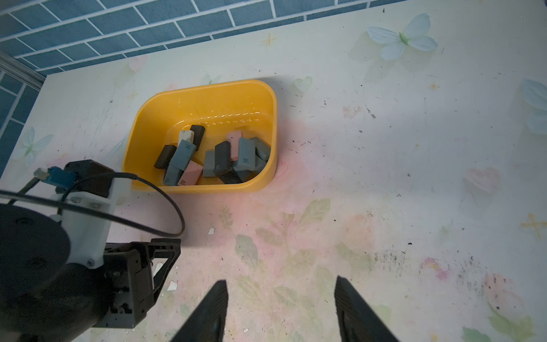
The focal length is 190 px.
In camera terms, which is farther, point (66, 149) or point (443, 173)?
point (66, 149)

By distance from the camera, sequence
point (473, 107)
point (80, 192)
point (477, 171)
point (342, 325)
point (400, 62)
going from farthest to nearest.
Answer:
1. point (400, 62)
2. point (473, 107)
3. point (477, 171)
4. point (80, 192)
5. point (342, 325)

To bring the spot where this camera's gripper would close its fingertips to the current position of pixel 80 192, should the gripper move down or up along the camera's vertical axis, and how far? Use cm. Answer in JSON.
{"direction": "up", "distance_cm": 3.8}

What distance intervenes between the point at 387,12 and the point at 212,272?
21.22 inches

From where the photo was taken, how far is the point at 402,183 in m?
0.274

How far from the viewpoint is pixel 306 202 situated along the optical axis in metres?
0.292

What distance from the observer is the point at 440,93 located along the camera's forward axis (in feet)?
0.997

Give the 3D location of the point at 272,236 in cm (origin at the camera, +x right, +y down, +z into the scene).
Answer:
(-0.4, 8.3, 28.7)

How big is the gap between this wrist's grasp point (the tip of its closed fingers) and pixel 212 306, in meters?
0.033

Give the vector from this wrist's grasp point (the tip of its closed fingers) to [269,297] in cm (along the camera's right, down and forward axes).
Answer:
(-0.9, 10.4, 16.9)

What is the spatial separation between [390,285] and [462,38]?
396 mm

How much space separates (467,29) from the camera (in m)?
0.329

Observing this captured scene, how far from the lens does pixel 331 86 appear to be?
346mm

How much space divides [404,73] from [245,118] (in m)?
0.284

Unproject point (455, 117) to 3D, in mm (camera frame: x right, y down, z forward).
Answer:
(270, -84, 288)

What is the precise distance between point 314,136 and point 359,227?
149 millimetres

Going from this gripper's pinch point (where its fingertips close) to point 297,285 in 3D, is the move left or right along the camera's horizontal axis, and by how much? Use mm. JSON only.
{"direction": "right", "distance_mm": 29}

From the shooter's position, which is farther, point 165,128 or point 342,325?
point 165,128

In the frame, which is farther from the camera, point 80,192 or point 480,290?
point 480,290

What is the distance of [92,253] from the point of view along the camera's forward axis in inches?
6.18

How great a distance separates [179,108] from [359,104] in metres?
0.323

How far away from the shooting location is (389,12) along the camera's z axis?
37.1cm

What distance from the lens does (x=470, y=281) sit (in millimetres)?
228

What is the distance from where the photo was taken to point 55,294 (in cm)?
12.7

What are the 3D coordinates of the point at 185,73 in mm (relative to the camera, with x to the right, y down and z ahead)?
(-205, -218, 436)

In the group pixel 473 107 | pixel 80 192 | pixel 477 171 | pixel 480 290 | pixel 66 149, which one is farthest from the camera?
pixel 66 149

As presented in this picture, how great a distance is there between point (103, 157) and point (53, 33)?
33.1cm
